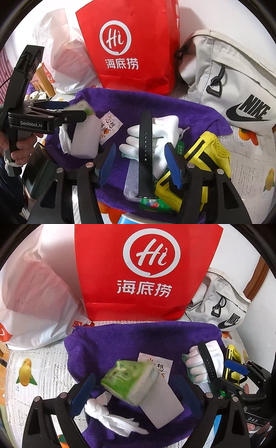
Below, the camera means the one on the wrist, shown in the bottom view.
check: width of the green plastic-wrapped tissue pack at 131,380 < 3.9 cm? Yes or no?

no

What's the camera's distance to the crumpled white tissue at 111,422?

approximately 10.8 cm

